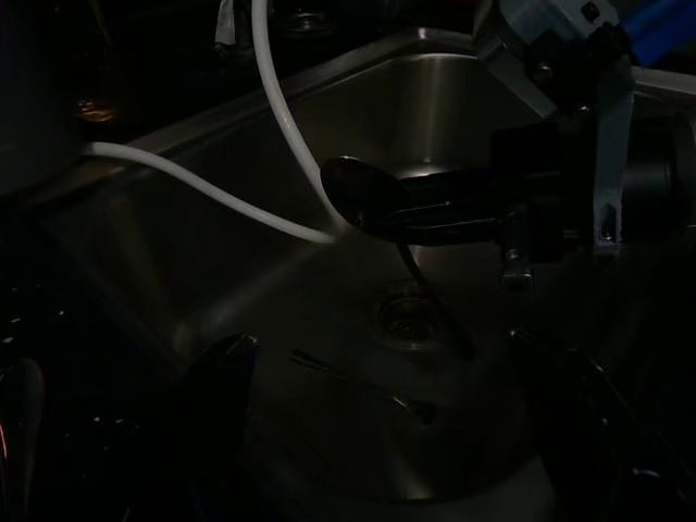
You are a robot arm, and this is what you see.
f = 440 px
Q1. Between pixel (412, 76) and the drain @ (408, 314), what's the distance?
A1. 292 millimetres.

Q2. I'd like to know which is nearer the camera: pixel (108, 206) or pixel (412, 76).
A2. Pixel (108, 206).

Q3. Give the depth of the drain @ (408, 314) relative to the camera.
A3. 498 millimetres.

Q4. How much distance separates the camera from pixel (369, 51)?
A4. 516 millimetres.

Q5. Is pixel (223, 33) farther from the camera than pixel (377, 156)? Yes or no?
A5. No.

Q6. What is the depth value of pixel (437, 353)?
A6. 461 millimetres.

